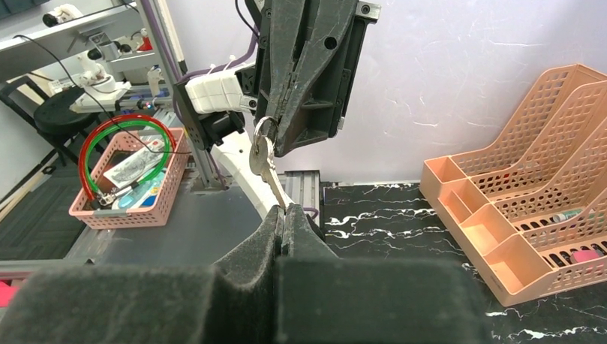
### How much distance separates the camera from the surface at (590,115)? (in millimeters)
about 655 mm

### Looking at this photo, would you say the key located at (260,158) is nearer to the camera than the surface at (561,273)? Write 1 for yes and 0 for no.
1

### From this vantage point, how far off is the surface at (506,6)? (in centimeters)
about 61.5 cm

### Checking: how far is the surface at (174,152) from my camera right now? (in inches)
about 33.7 in

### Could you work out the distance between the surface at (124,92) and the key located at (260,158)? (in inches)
about 52.0 in

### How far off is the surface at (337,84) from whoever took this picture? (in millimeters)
about 221 mm

